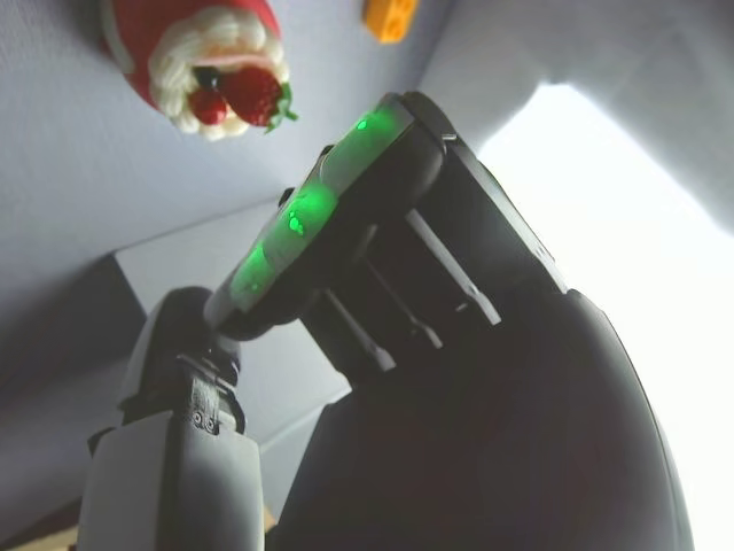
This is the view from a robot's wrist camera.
Range to point (251, 429), in millimeters? Leave out the unit.
Answer:
231
Measure point (591, 115) to point (701, 194), straight line. Report lengths in millimeters. Leave out the unit.
Answer:
73
Let me know whether point (213, 250) is farther from the camera than 140 mm.
Answer:
yes
how far between point (286, 180) and point (251, 429)
Report lengths in millimeters. Leave out the unit.
Answer:
200
What's the distance to point (591, 115) from the camera position, in millimeters? Leave out the unit.
Answer:
216
